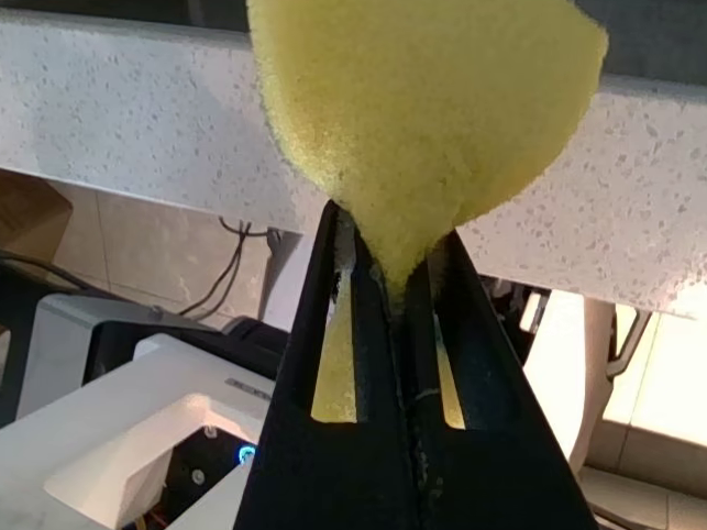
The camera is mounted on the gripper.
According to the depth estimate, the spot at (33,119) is 42 cm from the camera.
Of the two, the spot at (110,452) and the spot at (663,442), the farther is the spot at (663,442).
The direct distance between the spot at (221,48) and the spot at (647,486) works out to 127 cm.
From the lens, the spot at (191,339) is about 51 cm away.
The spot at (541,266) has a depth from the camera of 35 cm.
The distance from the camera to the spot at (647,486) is 134 cm.
